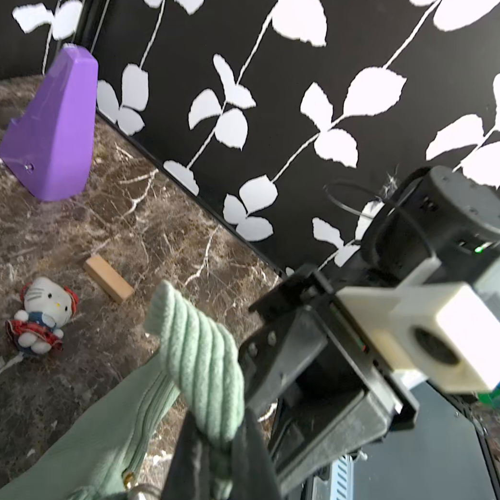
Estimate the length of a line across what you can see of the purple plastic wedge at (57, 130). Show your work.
Physical size: about 20.6 cm
Edge pixels: (30, 192), (92, 56)
Apparent size = sqrt((92 - 30)^2 + (192 - 56)^2) = 149 px
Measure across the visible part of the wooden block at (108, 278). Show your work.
Physical size: about 7.6 cm
Edge pixels: (88, 259), (127, 297)
Apparent size = sqrt((127 - 88)^2 + (297 - 259)^2) = 54 px
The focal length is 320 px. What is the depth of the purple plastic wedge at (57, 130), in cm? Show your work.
Distance from the camera = focal length * physical size / apparent size = 320 * 20.6 / 149 = 44.2 cm
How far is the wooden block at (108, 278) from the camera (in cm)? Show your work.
Distance from the camera = focal length * physical size / apparent size = 320 * 7.6 / 54 = 45.0 cm
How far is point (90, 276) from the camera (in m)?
0.46
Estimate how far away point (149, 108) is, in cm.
75.4
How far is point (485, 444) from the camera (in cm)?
79.9
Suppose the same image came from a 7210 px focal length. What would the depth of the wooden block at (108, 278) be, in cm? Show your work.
Distance from the camera = focal length * physical size / apparent size = 7210 * 7.6 / 54 = 1014.7 cm
